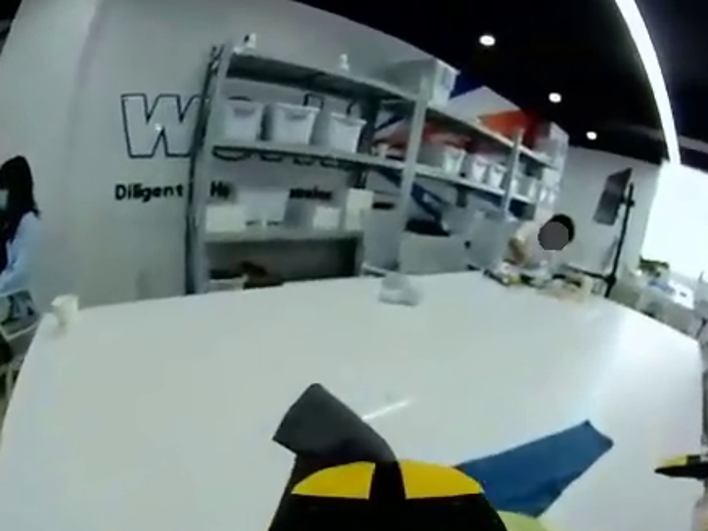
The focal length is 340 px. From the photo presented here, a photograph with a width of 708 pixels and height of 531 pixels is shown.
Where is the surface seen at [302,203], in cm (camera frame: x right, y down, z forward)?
(-38.3, -46.0, 252.3)

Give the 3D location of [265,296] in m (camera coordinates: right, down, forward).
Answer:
(-0.257, 0.085, 0.973)

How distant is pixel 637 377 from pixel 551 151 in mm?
4618

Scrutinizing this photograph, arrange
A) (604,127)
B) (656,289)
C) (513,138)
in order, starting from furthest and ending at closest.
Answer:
(604,127) → (513,138) → (656,289)

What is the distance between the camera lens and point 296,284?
3.620 feet

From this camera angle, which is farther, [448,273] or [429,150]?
[429,150]

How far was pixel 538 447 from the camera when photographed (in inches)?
17.88

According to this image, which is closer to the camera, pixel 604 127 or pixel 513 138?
pixel 513 138

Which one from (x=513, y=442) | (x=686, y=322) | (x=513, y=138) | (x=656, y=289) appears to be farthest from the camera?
(x=513, y=138)

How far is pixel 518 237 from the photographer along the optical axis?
209.2 cm

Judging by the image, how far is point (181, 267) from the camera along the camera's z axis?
2.392m

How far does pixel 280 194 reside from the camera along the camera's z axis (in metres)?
2.373

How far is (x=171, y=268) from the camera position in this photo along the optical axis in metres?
2.344

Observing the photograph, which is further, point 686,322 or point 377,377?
point 686,322

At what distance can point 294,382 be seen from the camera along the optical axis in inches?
23.31

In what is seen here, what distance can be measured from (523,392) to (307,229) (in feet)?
6.278

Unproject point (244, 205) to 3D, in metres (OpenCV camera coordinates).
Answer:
(-0.737, -0.411, 2.218)

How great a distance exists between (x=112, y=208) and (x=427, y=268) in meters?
2.121

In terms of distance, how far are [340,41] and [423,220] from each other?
6.883ft

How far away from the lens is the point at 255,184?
257.8cm

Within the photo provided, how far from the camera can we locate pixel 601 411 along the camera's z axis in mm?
550

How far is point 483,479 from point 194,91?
2675 millimetres

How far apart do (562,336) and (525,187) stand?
3344 mm
